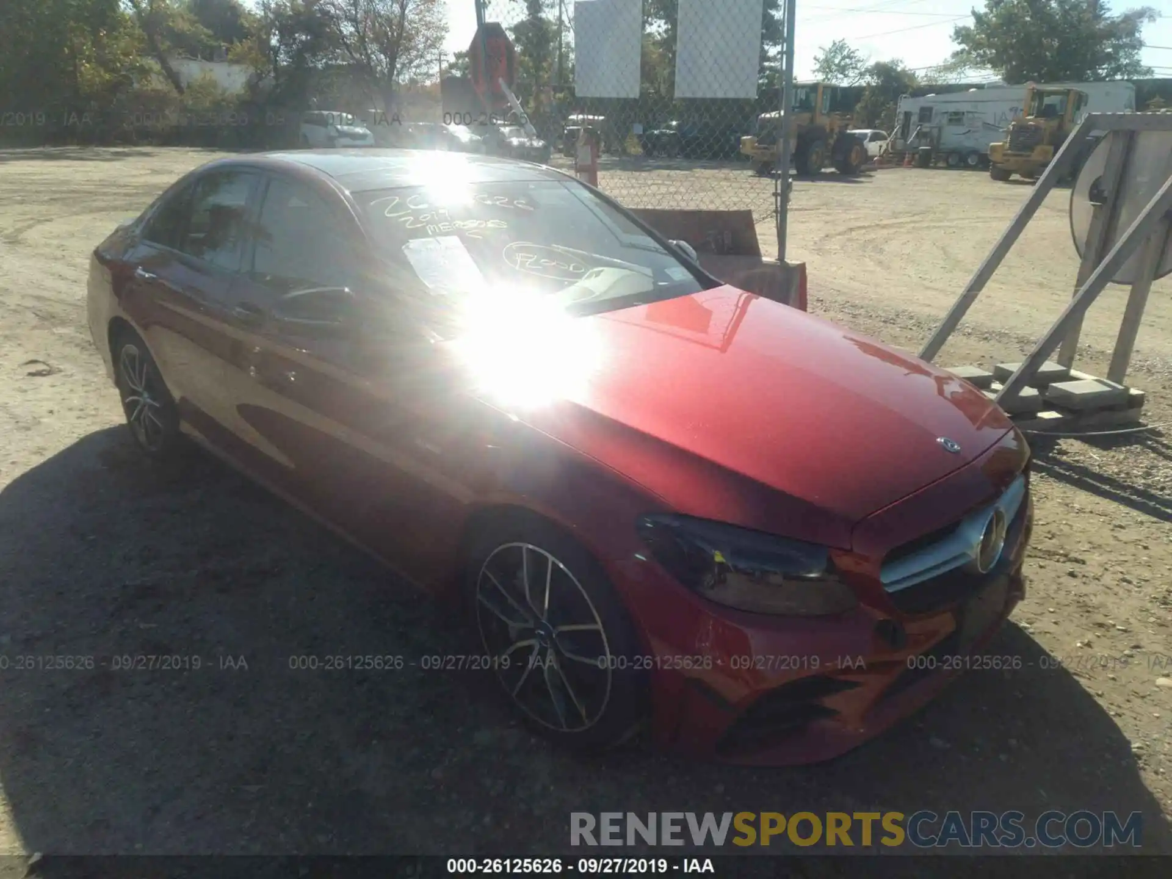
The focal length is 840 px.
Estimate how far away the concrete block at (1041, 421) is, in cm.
472.7
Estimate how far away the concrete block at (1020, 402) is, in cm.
469.1
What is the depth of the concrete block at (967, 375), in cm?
509.8
